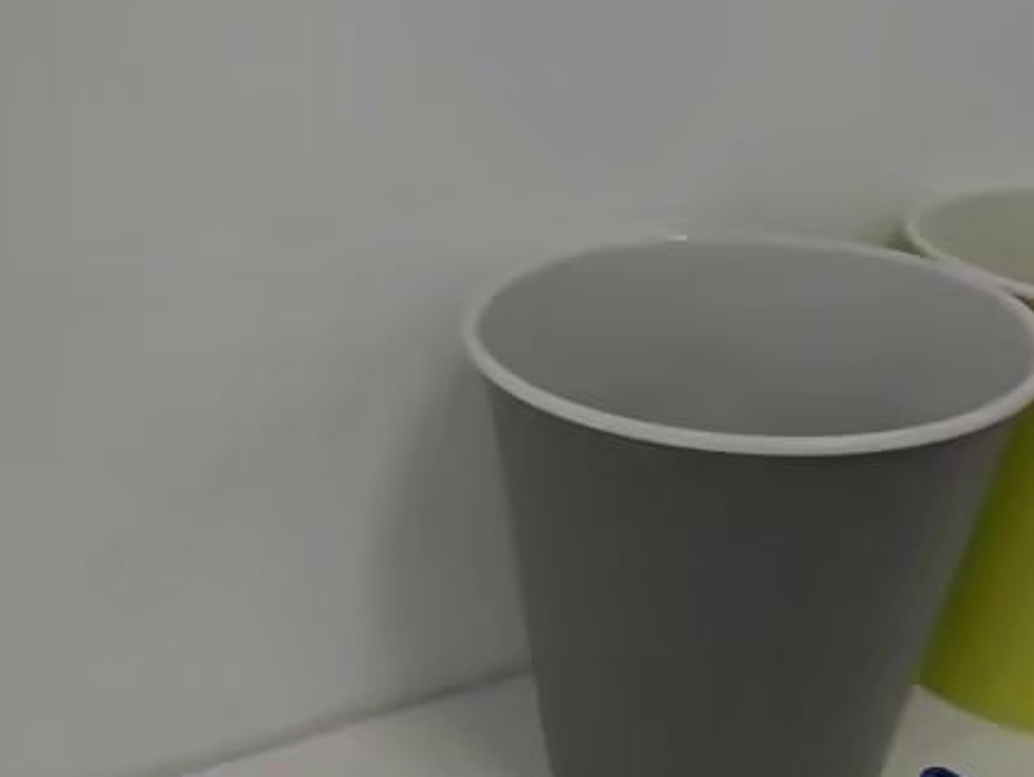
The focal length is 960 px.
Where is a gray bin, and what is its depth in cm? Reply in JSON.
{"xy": [734, 537], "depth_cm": 29.4}
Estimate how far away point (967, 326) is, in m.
0.38
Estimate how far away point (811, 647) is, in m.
0.32
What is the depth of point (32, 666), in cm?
41.0
